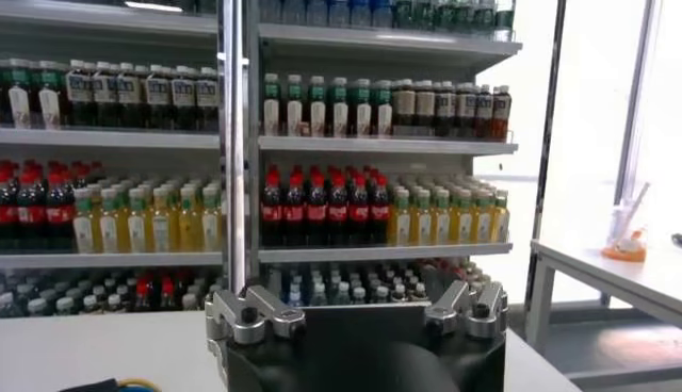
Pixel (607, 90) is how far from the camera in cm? 190.0
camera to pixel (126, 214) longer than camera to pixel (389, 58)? no
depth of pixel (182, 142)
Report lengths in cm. 104.6
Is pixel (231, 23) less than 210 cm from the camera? yes
